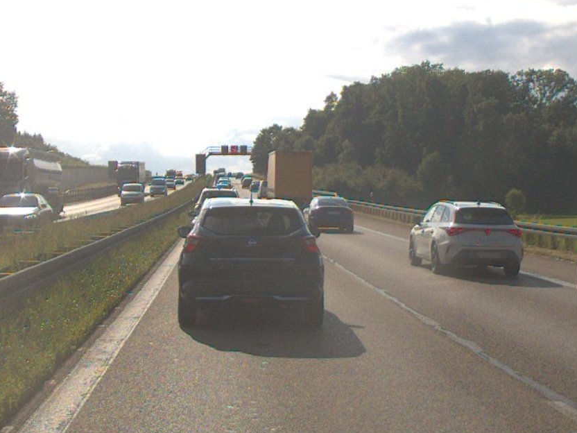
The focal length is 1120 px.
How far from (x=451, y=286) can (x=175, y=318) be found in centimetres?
715

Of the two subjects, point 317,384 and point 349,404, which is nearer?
point 349,404

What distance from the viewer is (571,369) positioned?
404 inches

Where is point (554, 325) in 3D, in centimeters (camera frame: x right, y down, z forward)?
(327, 128, 1384)

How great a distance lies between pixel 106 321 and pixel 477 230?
10316 millimetres

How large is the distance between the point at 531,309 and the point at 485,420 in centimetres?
828

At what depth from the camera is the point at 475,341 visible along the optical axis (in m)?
11.9

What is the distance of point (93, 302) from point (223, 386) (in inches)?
215

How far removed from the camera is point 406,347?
37.9 feet

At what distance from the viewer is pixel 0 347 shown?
30.3 feet

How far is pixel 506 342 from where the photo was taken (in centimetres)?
1209

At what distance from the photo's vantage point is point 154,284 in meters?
18.9

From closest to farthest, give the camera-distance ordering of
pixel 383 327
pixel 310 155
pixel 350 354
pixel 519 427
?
pixel 519 427 < pixel 350 354 < pixel 383 327 < pixel 310 155

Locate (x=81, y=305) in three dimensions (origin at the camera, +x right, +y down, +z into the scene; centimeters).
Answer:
(-237, 97, 1285)

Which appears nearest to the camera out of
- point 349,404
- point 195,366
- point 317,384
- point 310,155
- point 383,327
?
point 349,404

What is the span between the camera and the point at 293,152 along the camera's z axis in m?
76.1

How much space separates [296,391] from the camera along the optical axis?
8.84m

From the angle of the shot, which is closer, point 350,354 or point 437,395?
point 437,395

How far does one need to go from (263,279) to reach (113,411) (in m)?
4.83

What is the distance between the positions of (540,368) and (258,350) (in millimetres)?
2766

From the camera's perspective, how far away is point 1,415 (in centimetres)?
731

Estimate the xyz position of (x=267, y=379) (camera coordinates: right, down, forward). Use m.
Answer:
(-0.18, 1.29, 9.37)

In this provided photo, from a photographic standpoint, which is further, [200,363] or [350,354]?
[350,354]
